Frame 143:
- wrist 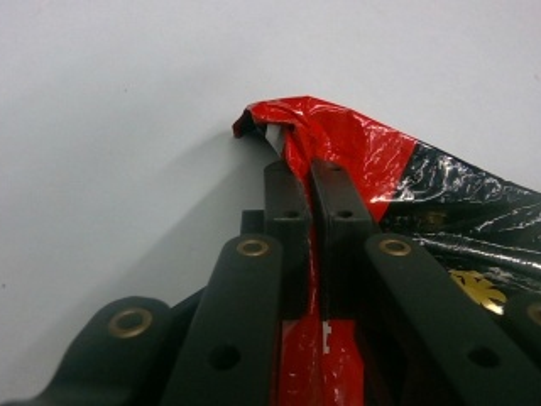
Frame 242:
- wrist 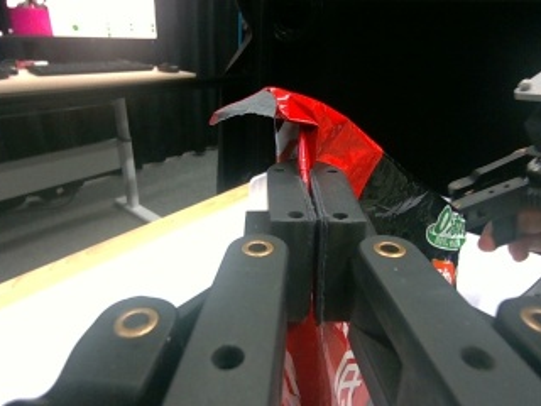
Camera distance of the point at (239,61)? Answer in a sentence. The camera is 151.4cm from the point at (239,61).
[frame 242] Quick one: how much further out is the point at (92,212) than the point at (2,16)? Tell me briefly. About 42.6cm.
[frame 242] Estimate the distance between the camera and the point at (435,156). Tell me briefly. Estimated at 96.4cm.
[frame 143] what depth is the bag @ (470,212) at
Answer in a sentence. It's about 10.8cm away.
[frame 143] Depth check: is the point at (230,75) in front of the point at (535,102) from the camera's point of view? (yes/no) yes
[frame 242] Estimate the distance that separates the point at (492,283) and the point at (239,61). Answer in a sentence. It comes to 133.6cm.
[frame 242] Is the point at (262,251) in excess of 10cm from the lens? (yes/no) no
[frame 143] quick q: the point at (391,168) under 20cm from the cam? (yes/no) yes
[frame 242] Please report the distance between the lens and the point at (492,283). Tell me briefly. Maybe 43.3cm.
